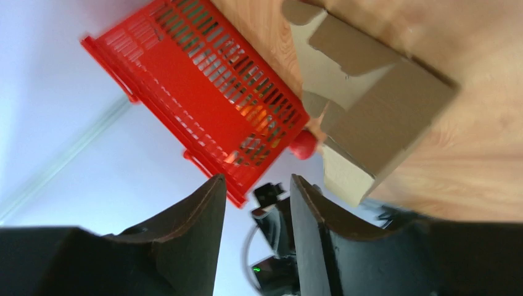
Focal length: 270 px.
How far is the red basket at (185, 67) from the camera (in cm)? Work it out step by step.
Real size ≈ 23.2 cm
Opposite edges: (162, 122), (248, 43)
Size in the image = sqrt((248 - 162)^2 + (122 - 43)^2) = 117 px
Distance from the camera = focal length * real size / size in the image = 270 * 23.2 / 117 = 53.5 cm
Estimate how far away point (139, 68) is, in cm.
49.2
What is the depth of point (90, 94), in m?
0.760
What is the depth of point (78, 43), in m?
0.592
